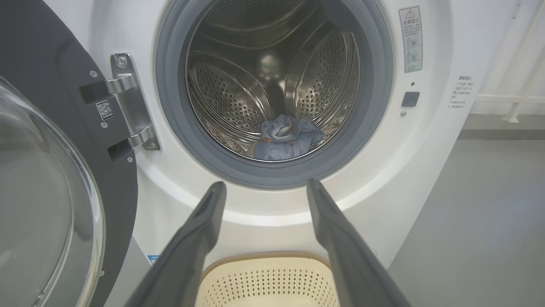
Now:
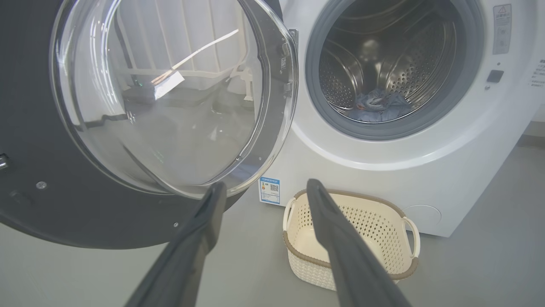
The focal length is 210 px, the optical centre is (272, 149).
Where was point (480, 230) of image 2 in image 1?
[412, 248]
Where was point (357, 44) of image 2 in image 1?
[254, 61]
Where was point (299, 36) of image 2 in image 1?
[135, 63]
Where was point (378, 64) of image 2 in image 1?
[281, 82]
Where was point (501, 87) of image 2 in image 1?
[419, 112]
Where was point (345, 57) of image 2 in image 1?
[243, 77]
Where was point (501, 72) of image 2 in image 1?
[417, 94]
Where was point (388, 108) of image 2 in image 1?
[299, 137]
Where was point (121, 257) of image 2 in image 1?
out of view
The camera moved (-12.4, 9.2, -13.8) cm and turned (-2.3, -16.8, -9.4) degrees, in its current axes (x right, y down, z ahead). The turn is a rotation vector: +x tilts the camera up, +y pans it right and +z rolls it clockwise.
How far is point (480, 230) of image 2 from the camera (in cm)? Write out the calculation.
Match in image 1: (412, 248)
Lens distortion: too large to triangulate
Depth by eye: about 60.6 cm
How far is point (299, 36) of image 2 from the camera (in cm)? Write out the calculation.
Match in image 1: (135, 63)
Lens distortion: small
Without the rotation = (135, 63) rotated by (2.3, 16.8, 9.4) degrees = (223, 50)
Shift in x = 223 - 299 = -76 px
Pixels from centre = 223 - 272 = -49 px
Depth = (focal length * move right - pixels from centre * move ahead) / shift = (210 * (-12.4) - (-49) * (-13.8)) / (-76) = (-2604 - 676.2) / (-76) = -3280.2 / (-76) = 43.2 cm
